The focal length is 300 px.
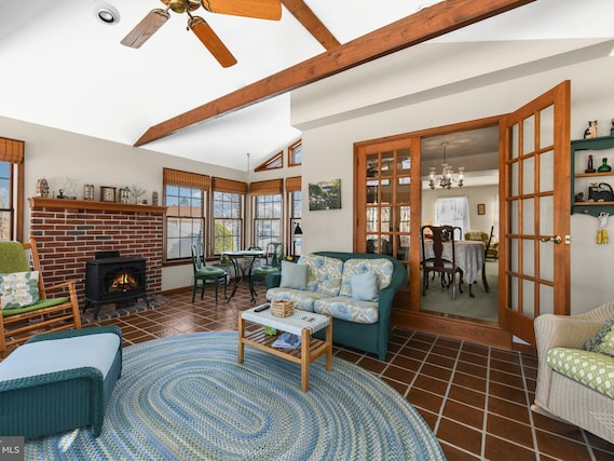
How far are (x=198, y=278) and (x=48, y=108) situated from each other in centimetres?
285

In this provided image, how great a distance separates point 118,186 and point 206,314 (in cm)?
245

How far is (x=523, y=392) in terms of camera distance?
219cm

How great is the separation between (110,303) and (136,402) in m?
2.55

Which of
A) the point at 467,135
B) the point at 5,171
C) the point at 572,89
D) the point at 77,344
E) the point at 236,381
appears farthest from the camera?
the point at 467,135

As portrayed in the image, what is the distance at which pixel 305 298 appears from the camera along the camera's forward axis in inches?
120

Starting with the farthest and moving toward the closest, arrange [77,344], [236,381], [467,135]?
1. [467,135]
2. [236,381]
3. [77,344]

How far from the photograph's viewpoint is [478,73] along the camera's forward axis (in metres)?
2.83

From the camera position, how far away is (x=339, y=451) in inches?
61.1

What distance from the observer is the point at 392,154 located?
364cm

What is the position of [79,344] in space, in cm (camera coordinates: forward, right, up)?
(187, -150, -75)

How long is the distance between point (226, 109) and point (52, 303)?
2726mm

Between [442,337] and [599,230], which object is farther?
[442,337]

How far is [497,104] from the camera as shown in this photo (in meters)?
3.02

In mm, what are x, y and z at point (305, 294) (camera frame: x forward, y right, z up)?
(3174, -20, -684)

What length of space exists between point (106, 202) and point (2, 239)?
3.87 ft

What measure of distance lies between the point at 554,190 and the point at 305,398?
2385 millimetres

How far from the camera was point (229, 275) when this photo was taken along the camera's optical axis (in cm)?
587

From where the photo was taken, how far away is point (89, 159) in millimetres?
4076

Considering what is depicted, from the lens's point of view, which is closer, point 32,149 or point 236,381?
point 236,381

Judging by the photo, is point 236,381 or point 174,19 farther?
point 174,19

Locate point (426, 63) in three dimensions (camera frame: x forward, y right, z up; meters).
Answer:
(3.08, 1.22, 1.71)

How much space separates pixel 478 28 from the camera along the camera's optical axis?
2649 mm
